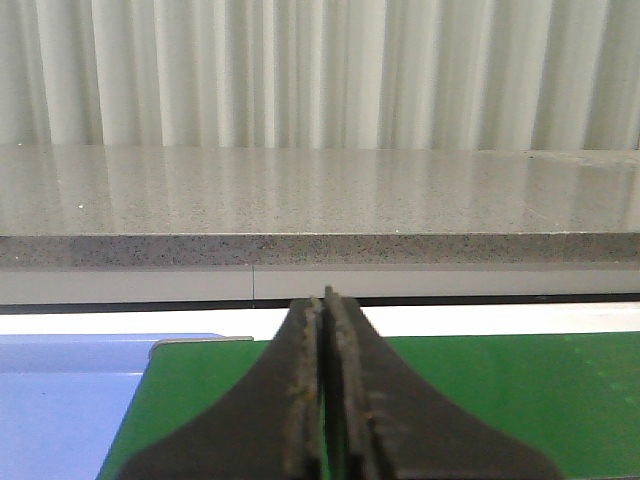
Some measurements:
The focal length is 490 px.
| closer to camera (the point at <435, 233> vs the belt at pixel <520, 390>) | belt at pixel <520, 390> |
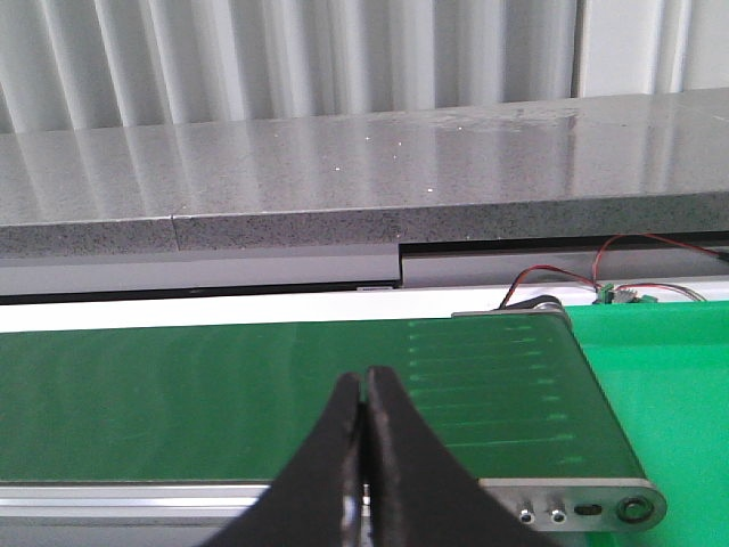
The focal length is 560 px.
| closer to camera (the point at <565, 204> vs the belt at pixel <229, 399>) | belt at pixel <229, 399> |
